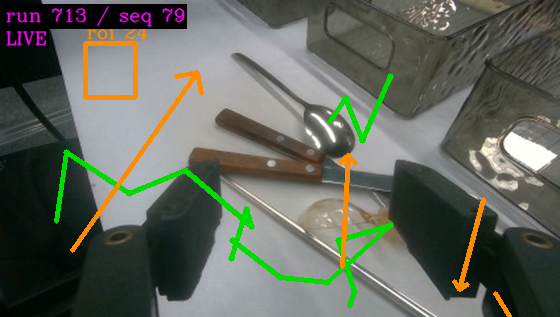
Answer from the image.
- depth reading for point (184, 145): 235 mm
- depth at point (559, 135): 156 mm
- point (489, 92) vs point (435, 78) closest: point (489, 92)
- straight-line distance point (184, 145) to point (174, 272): 179 mm
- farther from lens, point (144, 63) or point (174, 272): point (144, 63)
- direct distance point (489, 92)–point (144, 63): 315 mm
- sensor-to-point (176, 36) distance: 350 mm
